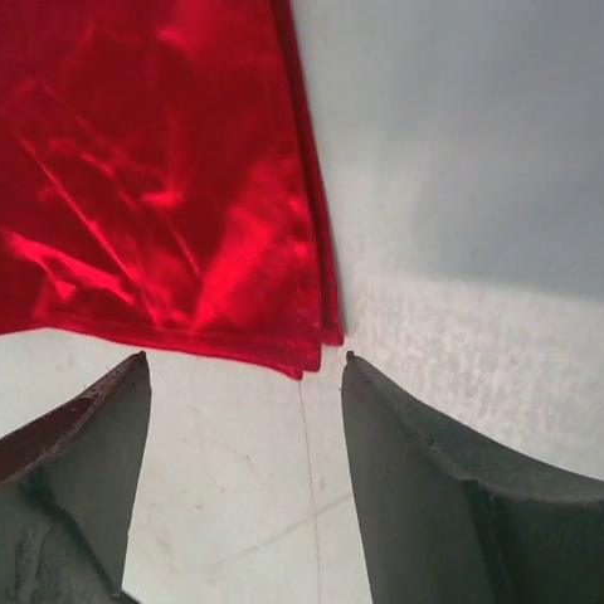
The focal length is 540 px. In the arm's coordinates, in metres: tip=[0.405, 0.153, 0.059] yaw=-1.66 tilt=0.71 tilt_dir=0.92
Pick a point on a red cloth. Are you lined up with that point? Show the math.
Red cloth: at (96, 120)
Going straight down, the gripper lands at: (318, 304)
Error right in the picture ~ -0.100 m
Error up in the picture ~ 0.045 m
Picture right, in the arm's axes = (cos(yaw), sin(yaw)) = (cos(-1.66), sin(-1.66)) = (-0.089, -0.996)
Picture up, in the arm's axes = (-sin(yaw), cos(yaw)) = (0.996, -0.089)
Move = error right * picture right + error up * picture up = -0.100 * (-0.089, -0.996) + 0.045 * (0.996, -0.089) = (0.054, 0.096) m
Target = tip + move = (0.405, 0.153) + (0.054, 0.096) = (0.459, 0.249) m
Distance to move = sqrt(0.054**2 + 0.096**2) = 0.110 m
Lined up (within 0.02 m)? 0.110 >= 0.02, so no
